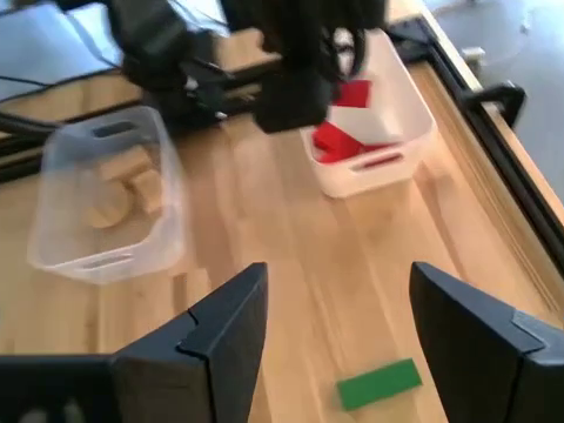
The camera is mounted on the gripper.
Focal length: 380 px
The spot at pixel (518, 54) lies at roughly 63.7 inches from the camera.
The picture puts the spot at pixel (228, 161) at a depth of 20.7 inches.
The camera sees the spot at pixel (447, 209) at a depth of 16.9 inches.
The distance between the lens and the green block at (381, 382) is 13.7 inches.
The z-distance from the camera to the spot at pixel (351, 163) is 15.6 inches.
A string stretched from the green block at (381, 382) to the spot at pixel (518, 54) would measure 71.3 inches.
